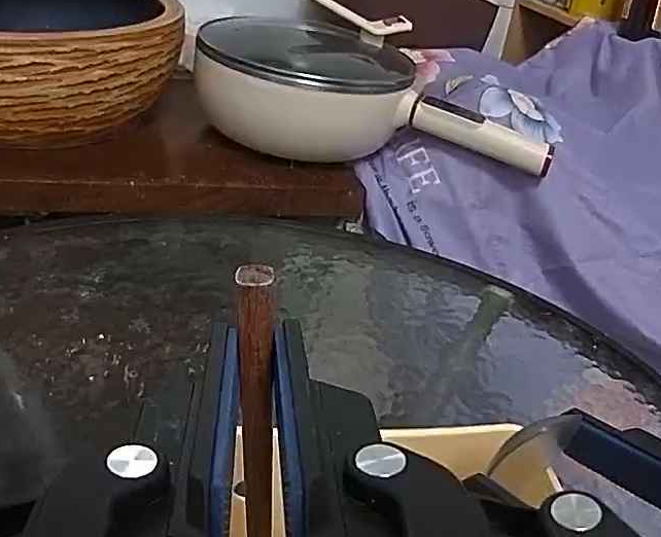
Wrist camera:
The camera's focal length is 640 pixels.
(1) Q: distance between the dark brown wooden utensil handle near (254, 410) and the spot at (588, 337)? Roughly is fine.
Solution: 520 millimeters
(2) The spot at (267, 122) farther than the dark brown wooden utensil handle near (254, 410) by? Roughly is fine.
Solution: 581 millimeters
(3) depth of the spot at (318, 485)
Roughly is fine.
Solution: 80 millimeters
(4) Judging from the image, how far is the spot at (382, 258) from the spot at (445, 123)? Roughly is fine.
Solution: 212 millimeters
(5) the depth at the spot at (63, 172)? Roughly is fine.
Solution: 628 millimeters
